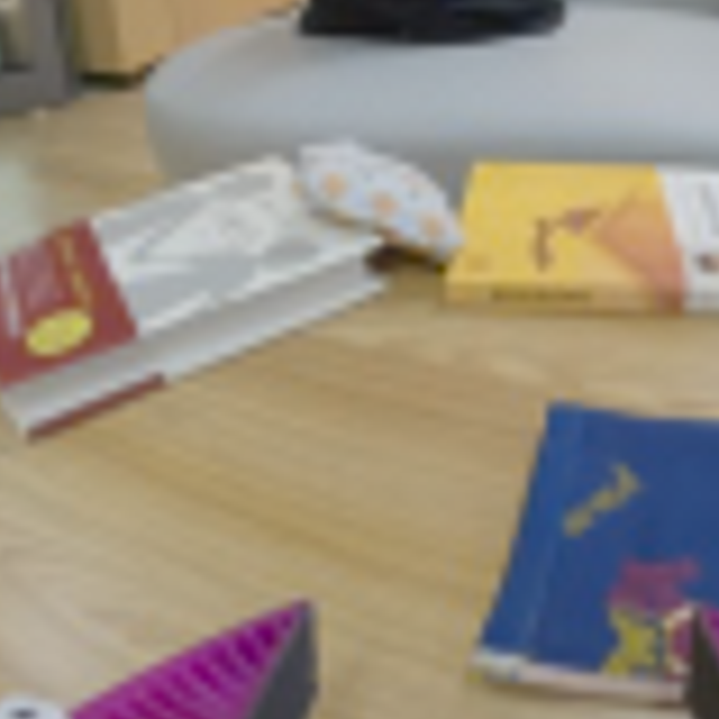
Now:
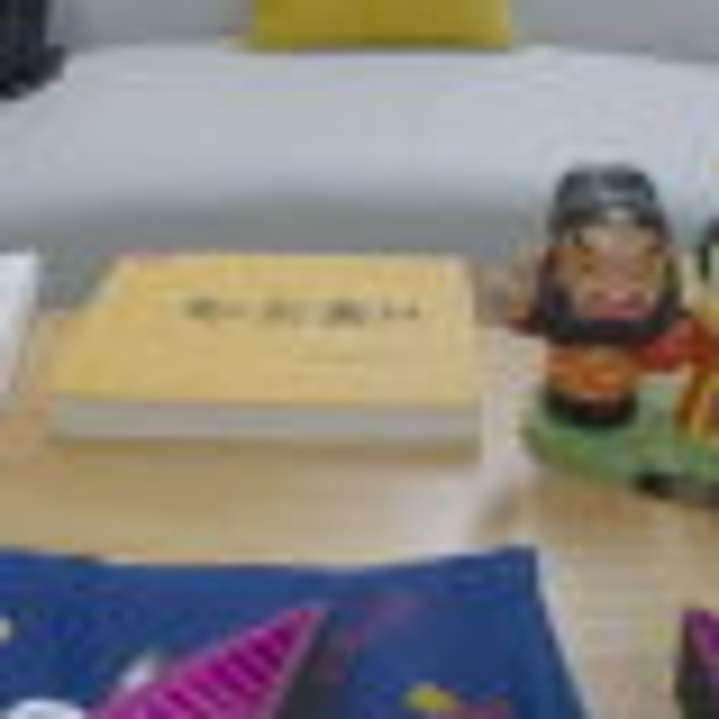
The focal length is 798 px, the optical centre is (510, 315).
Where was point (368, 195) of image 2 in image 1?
out of view
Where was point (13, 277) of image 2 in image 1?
out of view
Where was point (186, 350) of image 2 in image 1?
out of view
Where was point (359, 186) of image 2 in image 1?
out of view
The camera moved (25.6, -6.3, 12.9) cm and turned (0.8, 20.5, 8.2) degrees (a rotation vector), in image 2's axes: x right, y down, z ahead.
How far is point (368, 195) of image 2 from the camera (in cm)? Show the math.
Same point in image 1: out of view, so can't triangulate
Depth by eye ≈ 75.5 cm
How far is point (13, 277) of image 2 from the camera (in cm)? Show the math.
Same point in image 1: out of view, so can't triangulate
Depth by eye ≈ 40.5 cm
